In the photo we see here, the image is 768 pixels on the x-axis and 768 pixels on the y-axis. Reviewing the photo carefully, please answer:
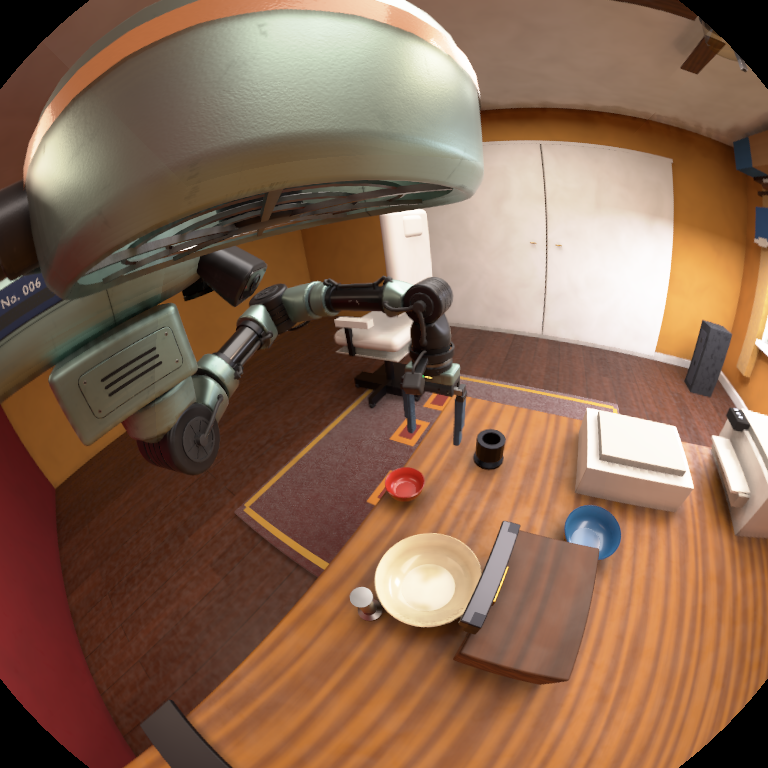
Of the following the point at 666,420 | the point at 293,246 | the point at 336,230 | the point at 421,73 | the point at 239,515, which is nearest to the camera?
the point at 421,73

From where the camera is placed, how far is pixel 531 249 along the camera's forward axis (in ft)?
8.61

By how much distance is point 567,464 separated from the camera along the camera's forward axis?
621mm

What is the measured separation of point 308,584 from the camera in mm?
1124

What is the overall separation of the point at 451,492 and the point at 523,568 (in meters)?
0.29

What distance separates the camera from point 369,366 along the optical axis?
295.1cm

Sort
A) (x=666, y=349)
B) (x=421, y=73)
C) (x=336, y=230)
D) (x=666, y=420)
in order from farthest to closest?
(x=336, y=230) → (x=666, y=349) → (x=666, y=420) → (x=421, y=73)

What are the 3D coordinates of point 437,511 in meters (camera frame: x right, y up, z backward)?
(0.116, -0.277, -0.585)

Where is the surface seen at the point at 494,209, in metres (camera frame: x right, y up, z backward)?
(1.192, 1.882, -2.602)

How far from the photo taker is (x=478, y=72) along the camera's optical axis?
48.88 inches

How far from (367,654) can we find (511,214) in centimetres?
343.9

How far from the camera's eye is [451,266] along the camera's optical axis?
10.592ft

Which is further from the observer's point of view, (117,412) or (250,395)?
(250,395)

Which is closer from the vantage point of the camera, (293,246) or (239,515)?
(239,515)

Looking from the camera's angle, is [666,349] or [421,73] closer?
[421,73]

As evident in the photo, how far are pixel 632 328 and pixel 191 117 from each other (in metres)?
3.66

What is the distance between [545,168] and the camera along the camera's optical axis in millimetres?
2062

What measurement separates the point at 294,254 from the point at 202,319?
1.83 m

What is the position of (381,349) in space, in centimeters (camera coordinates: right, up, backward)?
(-1.7, 23.1, -194.2)

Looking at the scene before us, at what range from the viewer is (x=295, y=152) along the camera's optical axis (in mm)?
44

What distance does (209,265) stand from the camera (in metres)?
0.27

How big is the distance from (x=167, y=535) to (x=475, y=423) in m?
1.94

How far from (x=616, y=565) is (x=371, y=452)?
5.184 feet
